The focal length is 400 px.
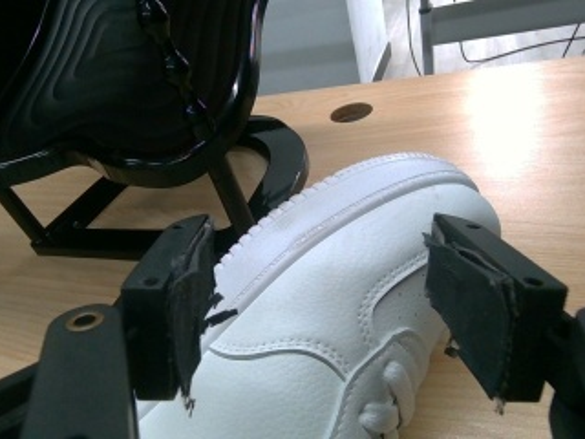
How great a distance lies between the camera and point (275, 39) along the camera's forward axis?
1756 mm

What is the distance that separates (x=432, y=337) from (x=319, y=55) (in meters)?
1.764

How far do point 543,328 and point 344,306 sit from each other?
0.070 m

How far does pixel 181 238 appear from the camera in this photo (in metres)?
0.089

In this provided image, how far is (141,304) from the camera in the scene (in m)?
0.070

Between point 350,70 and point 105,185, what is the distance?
1497 millimetres

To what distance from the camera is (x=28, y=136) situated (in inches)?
13.19

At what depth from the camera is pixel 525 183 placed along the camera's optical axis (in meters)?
0.296

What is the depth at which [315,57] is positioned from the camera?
5.749 feet

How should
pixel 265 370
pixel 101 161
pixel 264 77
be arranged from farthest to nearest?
1. pixel 264 77
2. pixel 101 161
3. pixel 265 370

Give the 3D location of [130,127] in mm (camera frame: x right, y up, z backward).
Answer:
(-115, 65, -279)

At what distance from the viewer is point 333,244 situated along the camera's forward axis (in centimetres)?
14.4

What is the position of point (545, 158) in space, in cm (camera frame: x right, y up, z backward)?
(19.7, 4.8, -31.1)

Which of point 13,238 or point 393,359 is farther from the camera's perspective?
point 13,238

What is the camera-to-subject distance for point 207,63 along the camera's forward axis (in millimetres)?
277

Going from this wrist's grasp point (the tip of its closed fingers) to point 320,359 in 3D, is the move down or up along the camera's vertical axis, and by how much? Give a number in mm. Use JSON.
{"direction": "down", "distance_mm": 38}

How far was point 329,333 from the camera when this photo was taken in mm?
128

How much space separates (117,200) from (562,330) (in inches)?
17.72

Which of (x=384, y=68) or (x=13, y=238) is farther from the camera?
(x=384, y=68)

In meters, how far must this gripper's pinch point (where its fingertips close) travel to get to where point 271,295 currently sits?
0.036

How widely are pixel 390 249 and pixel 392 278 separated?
11 mm

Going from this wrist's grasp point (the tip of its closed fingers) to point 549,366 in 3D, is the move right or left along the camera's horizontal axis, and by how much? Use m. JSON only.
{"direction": "right", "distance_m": 0.038}

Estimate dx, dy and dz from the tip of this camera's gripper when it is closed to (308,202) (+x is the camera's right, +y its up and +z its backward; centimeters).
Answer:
(-0.1, 1.3, -4.6)

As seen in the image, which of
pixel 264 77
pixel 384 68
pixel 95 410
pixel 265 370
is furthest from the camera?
pixel 384 68

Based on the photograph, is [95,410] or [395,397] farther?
[395,397]

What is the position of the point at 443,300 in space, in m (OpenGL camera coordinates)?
(0.035, -0.019, -0.092)

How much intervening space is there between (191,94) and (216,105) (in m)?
0.025
